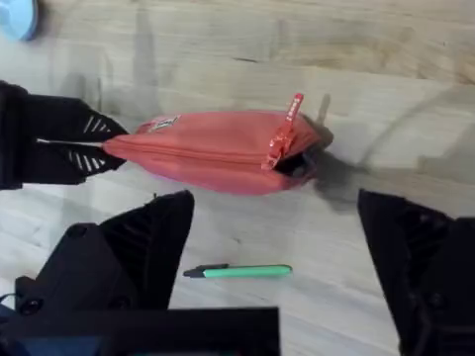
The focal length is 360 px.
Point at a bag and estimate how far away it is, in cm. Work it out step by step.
Pixel: (237, 152)
Endpoints: (142, 166), (320, 137)
Size in the image = √((320 - 142)² + (166 - 137)²) = 180 px
True size ≈ 18.3 cm
Depth = focal length × true size / size in the image = 360 × 18.3 / 180 = 36.6 cm
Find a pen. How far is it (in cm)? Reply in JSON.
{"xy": [208, 271], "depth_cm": 44.9}
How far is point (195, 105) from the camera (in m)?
0.437
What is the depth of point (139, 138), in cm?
36.6
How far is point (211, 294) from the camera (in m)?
0.461
